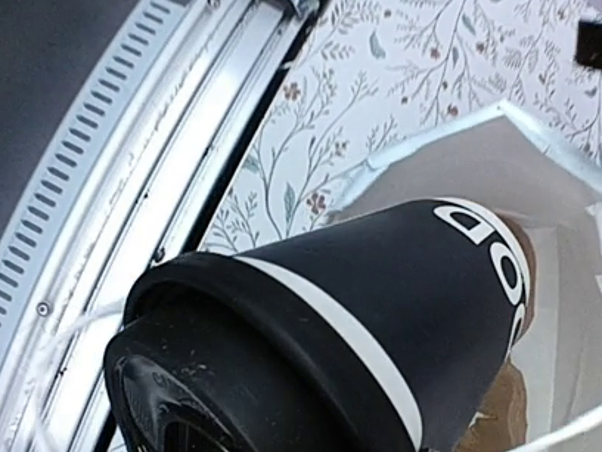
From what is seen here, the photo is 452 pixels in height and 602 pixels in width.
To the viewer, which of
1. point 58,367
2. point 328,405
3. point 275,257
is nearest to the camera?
point 328,405

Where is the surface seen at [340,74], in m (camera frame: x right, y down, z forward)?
(0.032, -0.127, 0.409)

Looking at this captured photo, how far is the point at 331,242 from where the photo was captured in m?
0.112

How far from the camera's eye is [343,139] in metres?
0.404

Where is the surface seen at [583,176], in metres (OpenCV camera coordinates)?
(0.105, -0.018, 0.166)

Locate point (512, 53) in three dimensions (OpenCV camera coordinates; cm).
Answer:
(21.4, -17.5, 46.0)

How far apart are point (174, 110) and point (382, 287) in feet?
1.017

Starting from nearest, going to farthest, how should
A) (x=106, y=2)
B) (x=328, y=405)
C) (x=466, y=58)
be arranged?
(x=328, y=405)
(x=106, y=2)
(x=466, y=58)

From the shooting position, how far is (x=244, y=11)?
1.284 feet

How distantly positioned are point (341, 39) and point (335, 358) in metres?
0.378

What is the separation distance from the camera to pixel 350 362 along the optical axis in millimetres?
83

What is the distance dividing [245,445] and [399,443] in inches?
1.03

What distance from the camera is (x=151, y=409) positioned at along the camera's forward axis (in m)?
0.103

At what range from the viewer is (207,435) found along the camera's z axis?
0.085m

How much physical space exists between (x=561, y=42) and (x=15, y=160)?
54.8 cm

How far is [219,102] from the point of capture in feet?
1.247

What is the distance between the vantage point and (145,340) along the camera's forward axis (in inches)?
3.55

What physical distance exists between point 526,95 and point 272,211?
0.285m

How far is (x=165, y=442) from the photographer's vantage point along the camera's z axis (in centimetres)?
10.1

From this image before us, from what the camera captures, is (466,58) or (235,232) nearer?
(235,232)

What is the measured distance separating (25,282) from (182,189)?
13.8 centimetres

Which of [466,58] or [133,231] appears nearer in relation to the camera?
[133,231]
